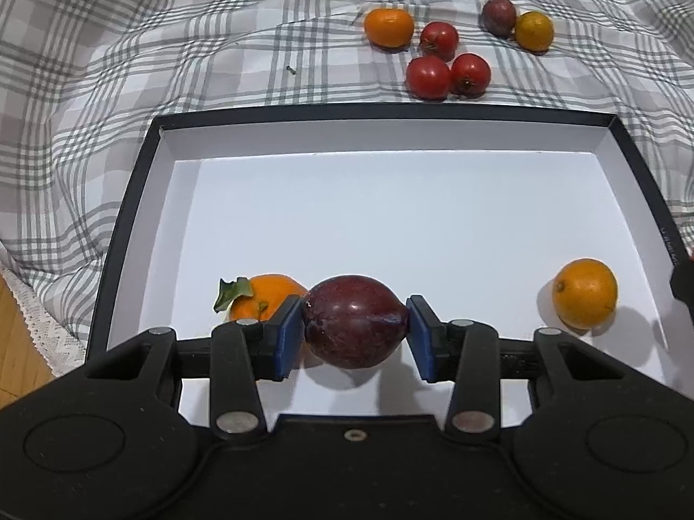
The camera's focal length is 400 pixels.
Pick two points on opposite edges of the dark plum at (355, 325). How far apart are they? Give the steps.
Real span ≈ 3.4 cm
Endpoints: (355, 275), (355, 369)
Apparent span = 369 − 275 = 94 px
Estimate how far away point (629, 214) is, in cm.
23.6
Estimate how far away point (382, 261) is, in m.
0.23
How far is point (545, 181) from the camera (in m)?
0.26
